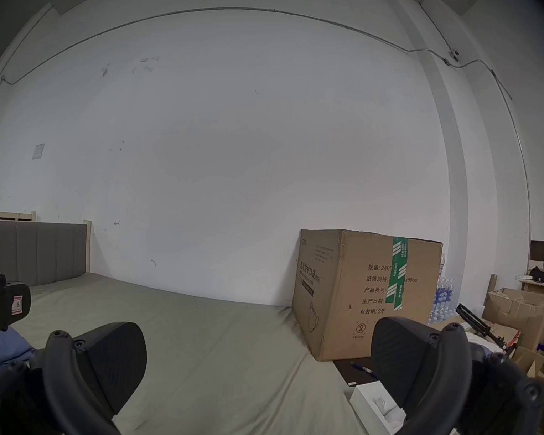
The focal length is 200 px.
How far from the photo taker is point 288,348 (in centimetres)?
69.6

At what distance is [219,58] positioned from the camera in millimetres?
1303

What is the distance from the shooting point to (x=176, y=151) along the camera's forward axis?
121.8 centimetres

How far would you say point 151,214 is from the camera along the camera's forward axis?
3.842 feet

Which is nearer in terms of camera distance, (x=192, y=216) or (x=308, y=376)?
(x=308, y=376)

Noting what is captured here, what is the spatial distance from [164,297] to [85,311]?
1.607 ft

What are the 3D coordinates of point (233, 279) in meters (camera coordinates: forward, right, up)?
(1.198, -0.235, -0.381)

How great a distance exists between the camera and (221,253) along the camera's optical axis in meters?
1.202

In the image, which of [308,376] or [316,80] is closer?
[308,376]

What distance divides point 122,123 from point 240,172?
3.486 ft

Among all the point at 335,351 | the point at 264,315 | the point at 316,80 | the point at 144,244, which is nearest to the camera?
the point at 335,351

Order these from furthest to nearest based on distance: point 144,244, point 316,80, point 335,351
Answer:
point 316,80 > point 144,244 > point 335,351

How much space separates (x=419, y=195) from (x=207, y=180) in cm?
162.9

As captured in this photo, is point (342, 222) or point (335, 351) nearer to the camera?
point (335, 351)

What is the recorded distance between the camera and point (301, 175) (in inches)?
50.80

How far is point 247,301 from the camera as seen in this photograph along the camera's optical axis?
119.6 cm

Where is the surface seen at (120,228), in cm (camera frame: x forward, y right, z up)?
(113.6, -104.0, -6.9)

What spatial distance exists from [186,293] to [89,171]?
1223 mm

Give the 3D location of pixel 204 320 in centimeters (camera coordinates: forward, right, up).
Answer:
(83.0, -31.1, -48.3)

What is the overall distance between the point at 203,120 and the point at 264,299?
49.93 inches

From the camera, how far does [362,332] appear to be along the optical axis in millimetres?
634

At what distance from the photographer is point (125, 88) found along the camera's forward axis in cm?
119.8

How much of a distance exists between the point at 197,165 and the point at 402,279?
4.178 feet
